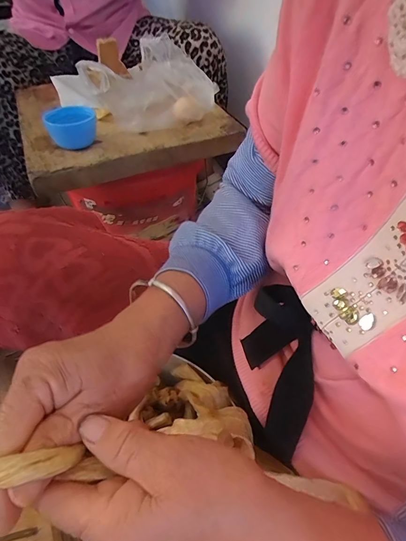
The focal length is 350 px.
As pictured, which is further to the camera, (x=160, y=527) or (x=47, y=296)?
(x=47, y=296)

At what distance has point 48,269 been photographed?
33.4 centimetres

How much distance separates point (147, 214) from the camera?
2.256 ft

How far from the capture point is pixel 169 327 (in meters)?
0.249

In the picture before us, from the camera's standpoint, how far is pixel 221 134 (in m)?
0.623

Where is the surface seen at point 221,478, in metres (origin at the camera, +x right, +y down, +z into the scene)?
(0.009, 0.098, 0.164)

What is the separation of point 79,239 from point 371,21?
0.962ft

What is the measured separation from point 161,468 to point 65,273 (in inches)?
8.93

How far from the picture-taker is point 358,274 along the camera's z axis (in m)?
0.213

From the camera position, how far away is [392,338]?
0.642ft

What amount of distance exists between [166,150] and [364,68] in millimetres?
436

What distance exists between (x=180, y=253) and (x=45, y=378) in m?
0.148

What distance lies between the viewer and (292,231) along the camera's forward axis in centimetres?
24.3

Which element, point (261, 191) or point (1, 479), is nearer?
point (1, 479)

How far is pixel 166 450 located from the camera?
0.171 metres

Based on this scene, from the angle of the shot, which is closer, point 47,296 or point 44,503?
point 44,503

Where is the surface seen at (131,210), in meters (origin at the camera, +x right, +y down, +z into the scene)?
(-0.135, -0.114, 0.664)

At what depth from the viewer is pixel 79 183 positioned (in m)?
0.557

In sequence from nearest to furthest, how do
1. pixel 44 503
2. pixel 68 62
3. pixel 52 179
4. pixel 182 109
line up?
pixel 44 503
pixel 52 179
pixel 182 109
pixel 68 62

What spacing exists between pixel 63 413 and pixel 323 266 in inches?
7.00

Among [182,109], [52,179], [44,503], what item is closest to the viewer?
[44,503]

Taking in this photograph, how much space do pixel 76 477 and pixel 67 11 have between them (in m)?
1.203

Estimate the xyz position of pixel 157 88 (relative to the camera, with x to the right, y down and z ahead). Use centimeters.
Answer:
(-8.3, -33.0, 63.4)
